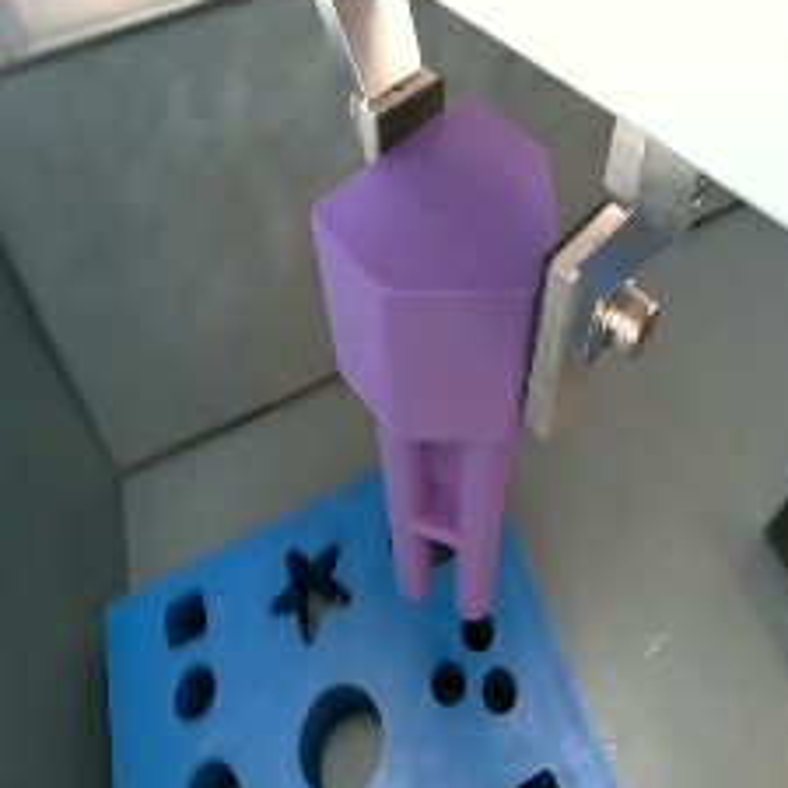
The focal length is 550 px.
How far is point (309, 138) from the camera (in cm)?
40.0
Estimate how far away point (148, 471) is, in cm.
41.2
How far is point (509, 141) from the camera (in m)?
0.161
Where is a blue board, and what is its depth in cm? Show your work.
Pixel: (215, 684)
Opposite edges: (110, 675), (569, 675)
Size in the image = 569 - 110 = 459 px
Real size: about 24.8 cm
Depth = focal length * real size / size in the image = 550 * 24.8 / 459 = 29.7 cm
